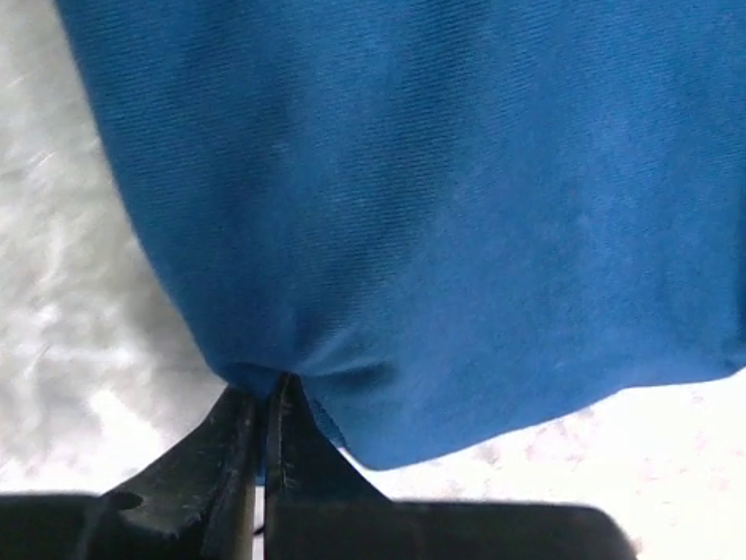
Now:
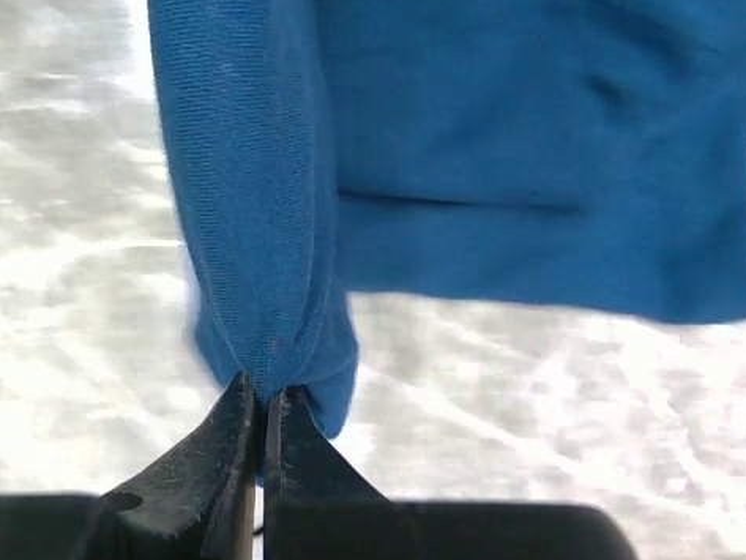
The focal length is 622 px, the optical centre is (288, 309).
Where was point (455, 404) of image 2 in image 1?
hidden
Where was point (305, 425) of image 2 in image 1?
on the gripper
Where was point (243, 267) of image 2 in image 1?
moved
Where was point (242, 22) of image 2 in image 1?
moved
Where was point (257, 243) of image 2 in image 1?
moved
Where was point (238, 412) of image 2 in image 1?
on the gripper
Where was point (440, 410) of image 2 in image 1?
out of view
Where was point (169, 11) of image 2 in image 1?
moved
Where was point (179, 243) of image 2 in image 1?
out of view
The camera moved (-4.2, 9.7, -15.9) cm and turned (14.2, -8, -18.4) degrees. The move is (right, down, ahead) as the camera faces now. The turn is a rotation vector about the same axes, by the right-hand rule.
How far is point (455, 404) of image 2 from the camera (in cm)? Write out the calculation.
In image 1: hidden, so can't triangulate
Estimated depth ≈ 32.7 cm
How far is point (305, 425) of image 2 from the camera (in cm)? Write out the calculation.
In image 1: it moves with the camera, so can't triangulate
Estimated depth ≈ 10.9 cm
